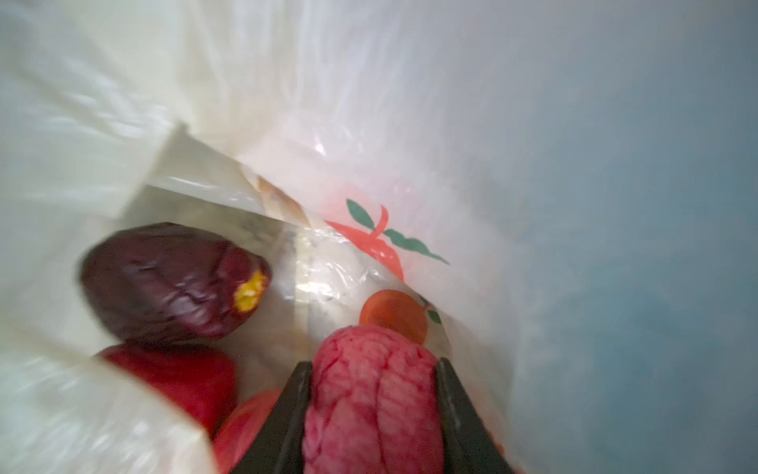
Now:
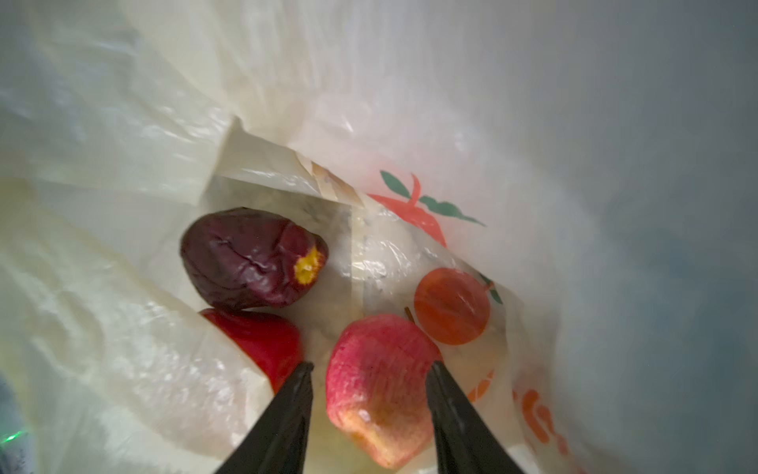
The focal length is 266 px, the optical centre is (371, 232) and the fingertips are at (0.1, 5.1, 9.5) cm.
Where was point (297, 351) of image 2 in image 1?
[233, 385]
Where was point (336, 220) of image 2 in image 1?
[280, 239]
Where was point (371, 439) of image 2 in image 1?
out of view
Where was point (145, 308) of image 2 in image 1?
[25, 369]
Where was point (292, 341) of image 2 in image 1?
[227, 375]
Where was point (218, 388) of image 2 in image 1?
[136, 455]
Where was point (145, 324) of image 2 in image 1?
[25, 390]
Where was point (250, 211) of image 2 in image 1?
[179, 228]
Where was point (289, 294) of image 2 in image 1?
[228, 324]
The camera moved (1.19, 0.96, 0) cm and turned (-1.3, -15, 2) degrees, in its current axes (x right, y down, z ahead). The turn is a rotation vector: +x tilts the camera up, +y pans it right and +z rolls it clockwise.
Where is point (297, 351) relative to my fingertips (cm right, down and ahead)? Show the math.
Same point in image 1: (233, 385)
Lens distortion: small
With the camera's turn undone = (233, 385) rotated by (1.3, 15, -2) degrees = (318, 367)
Disparity in x = 318 - 297 = 21 px
Pixels from centre = 318 - 371 = -53 px
Depth = (focal length * move right - pixels from centre * move ahead) / disparity = (266 * 1.19 - (-53) * 0) / 21 = (316.54 - 0) / 21 = 316.54 / 21 = 15.1 cm
Right of the camera: about -4.2 cm
Down from the camera: about 6.3 cm
From the fingertips = (right, down, depth) - fingertips = (-4.2, 6.3, 15.1) - (0.1, 5.1, 9.5) = (-4.3, 1.2, 5.6) cm
Between the fingers? no
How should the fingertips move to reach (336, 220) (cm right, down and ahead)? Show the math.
Same point in image 1: (280, 239)
Lens distortion: small
With the camera's turn undone = (280, 239) rotated by (1.3, 15, -2) degrees = (353, 235)
Disparity in x = 353 - 336 = 17 px
Pixels from centre = 353 - 371 = -18 px
Depth = (focal length * move right - pixels from centre * move ahead) / disparity = (266 * 1.19 - (-18) * 0) / 17 = (316.54 - 0) / 17 = 316.54 / 17 = 18.6 cm
Right of the camera = (x - centre x) * depth / focal length = (336 - 371) * 18.6 / 266 = -2.4 cm
Down from the camera = (y - centre y) * depth / focal length = (220 - 232) * 18.6 / 266 = -0.8 cm
From the fingertips = (right, down, depth) - fingertips = (-2.4, -0.8, 18.6) - (0.1, 5.1, 9.5) = (-2.5, -5.9, 9.1) cm
Between the fingers? no
